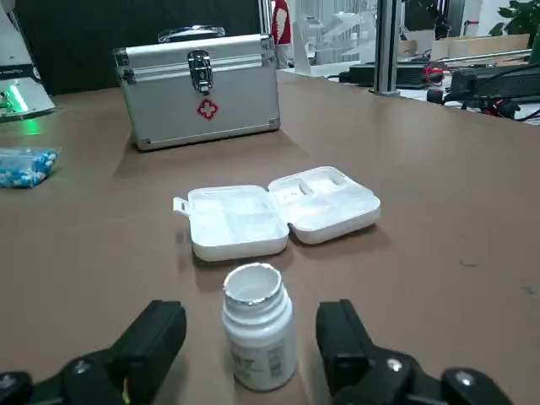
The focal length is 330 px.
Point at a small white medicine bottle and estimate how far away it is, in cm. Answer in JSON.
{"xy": [259, 338], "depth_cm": 13.8}
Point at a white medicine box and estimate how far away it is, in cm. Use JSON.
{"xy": [278, 212], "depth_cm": 28.5}
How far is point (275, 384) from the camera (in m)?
0.15
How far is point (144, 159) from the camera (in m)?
0.51
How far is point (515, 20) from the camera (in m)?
3.01
